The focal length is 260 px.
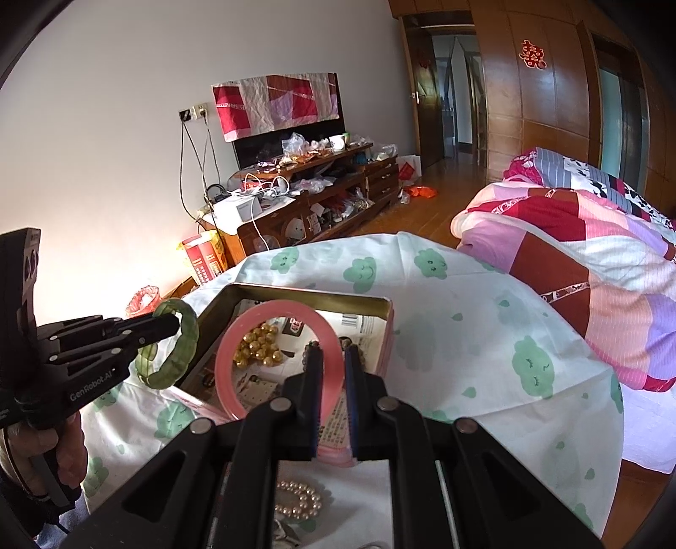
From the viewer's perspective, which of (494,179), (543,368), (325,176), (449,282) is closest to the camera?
(543,368)

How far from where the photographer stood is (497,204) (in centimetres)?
64.2

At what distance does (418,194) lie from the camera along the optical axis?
2100mm

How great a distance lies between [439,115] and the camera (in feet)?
9.272

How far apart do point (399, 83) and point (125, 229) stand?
9.270ft

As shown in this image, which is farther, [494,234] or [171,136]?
[171,136]

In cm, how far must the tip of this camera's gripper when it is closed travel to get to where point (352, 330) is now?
14.0

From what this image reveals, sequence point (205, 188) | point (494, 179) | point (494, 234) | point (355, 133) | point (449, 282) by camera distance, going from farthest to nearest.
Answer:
1. point (494, 179)
2. point (355, 133)
3. point (205, 188)
4. point (494, 234)
5. point (449, 282)

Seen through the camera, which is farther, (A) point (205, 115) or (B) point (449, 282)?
(A) point (205, 115)

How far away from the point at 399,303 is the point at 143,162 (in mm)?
1432

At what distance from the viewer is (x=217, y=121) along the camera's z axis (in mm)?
1162

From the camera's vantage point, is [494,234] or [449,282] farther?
[494,234]

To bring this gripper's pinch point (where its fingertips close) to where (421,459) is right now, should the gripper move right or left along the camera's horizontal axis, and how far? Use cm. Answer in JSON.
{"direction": "right", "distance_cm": 2.2}

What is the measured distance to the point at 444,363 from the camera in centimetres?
21.8

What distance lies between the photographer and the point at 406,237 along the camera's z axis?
14.99 inches

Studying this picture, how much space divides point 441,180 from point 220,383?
2.938 meters

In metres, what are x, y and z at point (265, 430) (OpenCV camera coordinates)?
(-0.018, 0.040, 0.063)

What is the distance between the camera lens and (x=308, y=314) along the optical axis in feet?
0.426

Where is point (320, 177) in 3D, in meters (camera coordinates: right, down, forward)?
(-0.056, -0.667, 1.468)

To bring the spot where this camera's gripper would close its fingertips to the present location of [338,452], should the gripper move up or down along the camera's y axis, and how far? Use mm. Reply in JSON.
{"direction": "down", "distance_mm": 64}

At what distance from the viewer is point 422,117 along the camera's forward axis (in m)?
2.465

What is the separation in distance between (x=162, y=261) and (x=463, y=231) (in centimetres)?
147.7

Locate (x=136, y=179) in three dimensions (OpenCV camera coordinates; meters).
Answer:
(-1.015, -0.568, 0.988)

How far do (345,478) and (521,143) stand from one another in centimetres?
301.6

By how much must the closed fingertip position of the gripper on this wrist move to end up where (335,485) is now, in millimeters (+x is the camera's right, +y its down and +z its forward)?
(3, 110, 22)

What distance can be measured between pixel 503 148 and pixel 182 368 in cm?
309.5

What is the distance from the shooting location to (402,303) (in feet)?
0.944
